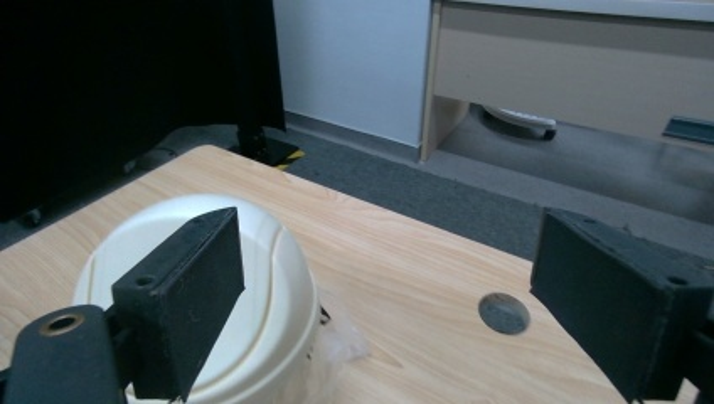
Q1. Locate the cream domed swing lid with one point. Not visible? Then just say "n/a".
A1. (253, 295)

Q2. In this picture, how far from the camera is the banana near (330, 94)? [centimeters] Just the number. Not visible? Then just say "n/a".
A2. n/a

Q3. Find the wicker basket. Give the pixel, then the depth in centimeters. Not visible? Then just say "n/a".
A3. n/a

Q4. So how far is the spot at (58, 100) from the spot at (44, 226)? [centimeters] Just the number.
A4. 49.4

